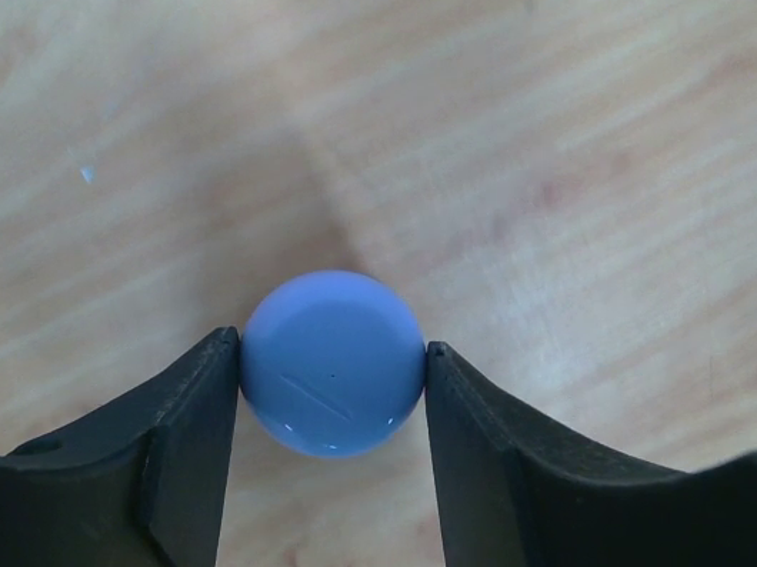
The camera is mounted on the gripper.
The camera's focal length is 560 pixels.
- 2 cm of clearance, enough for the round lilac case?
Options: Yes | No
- No
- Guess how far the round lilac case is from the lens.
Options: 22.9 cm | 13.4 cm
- 13.4 cm
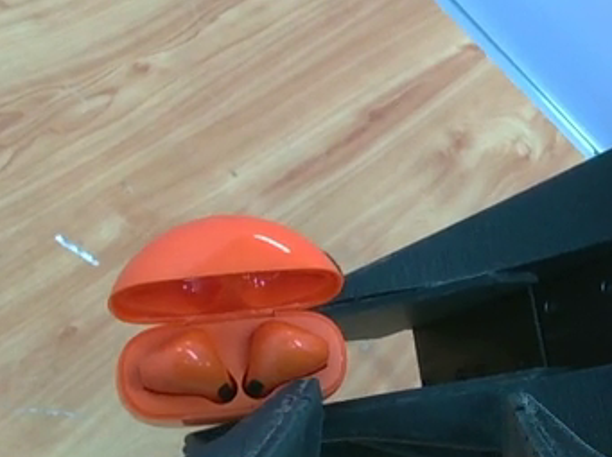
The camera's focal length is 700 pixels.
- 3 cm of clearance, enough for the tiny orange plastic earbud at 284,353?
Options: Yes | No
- Yes
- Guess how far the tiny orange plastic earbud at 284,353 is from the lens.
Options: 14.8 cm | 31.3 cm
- 14.8 cm
